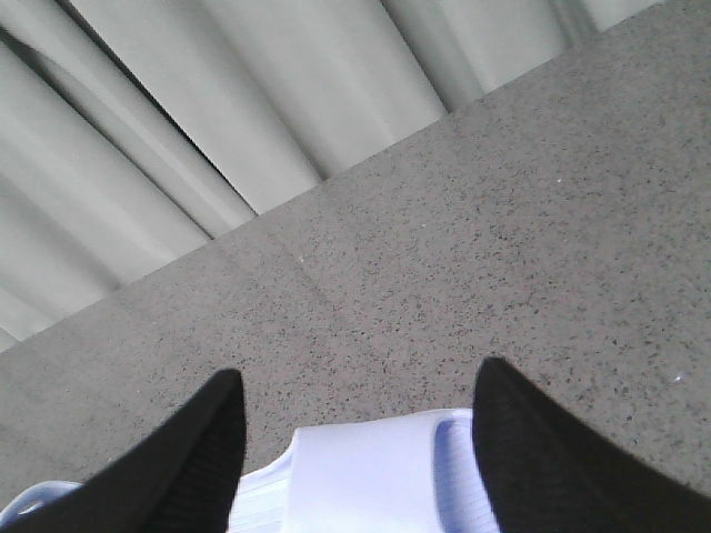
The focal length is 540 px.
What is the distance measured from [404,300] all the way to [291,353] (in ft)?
0.35

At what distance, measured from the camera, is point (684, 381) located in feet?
0.89

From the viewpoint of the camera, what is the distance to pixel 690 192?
0.35 metres

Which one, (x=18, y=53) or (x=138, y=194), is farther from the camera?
(x=138, y=194)

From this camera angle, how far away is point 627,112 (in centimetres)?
44.1

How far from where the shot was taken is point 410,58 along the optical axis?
58.3cm

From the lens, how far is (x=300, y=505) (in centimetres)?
26.2

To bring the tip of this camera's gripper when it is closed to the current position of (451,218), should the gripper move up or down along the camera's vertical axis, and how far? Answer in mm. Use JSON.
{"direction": "up", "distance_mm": 63}

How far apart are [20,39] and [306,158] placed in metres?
0.32

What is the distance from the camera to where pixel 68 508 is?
0.223ft

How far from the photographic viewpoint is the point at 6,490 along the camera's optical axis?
1.789 ft

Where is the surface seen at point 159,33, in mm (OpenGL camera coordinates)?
(-203, 224, -556)

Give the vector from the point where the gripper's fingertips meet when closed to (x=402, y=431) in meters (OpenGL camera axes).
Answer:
(0.022, -0.061, -0.168)

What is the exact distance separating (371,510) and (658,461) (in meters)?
0.13

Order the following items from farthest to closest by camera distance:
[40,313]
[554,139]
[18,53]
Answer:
[40,313]
[18,53]
[554,139]

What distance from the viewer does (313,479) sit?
273 millimetres

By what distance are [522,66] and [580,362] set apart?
0.38 meters

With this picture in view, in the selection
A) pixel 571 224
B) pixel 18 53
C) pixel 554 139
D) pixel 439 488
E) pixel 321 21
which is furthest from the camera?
pixel 18 53

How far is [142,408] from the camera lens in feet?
1.70

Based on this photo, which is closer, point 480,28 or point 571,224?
point 571,224

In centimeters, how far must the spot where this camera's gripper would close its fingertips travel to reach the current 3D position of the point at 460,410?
19.7

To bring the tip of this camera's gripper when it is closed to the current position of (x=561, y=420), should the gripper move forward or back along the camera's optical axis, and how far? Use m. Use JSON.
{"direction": "back", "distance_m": 0.031}

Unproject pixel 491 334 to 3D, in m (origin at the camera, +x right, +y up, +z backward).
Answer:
(0.086, -0.052, -0.355)

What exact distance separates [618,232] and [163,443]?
34.3 cm

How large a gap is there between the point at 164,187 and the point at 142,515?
66.2 centimetres

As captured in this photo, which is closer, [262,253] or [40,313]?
[262,253]

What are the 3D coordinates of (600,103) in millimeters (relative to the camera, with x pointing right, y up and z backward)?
(206, 129, -469)
